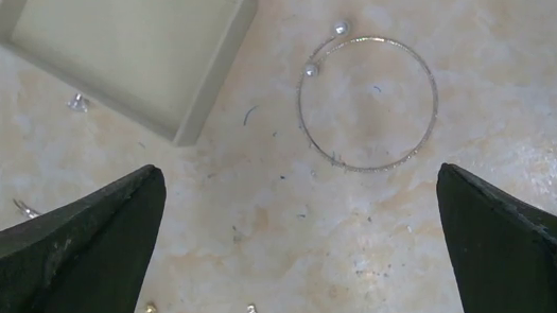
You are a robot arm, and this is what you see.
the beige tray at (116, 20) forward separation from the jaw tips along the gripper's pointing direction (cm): 25
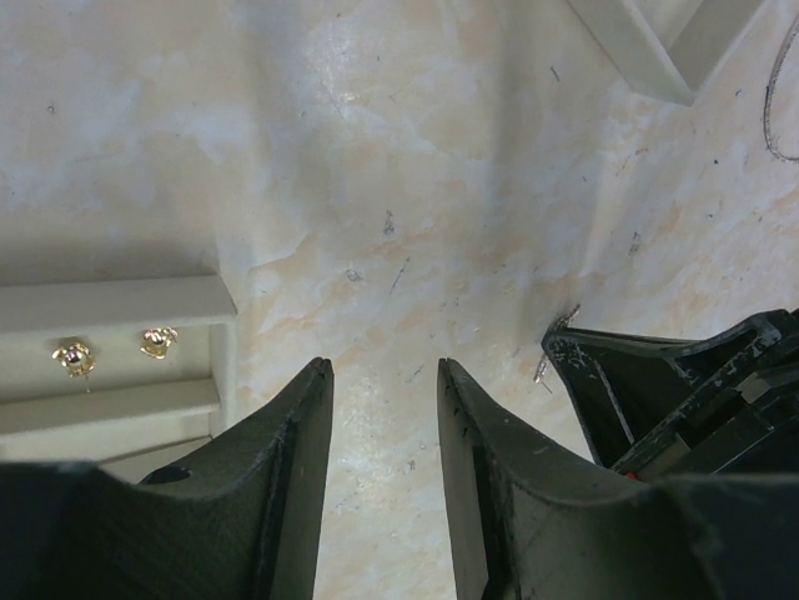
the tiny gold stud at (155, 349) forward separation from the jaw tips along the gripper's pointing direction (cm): 3
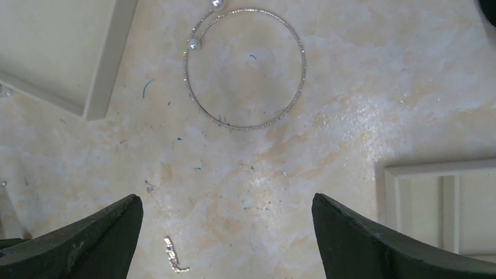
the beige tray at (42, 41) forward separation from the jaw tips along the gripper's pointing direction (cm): 20
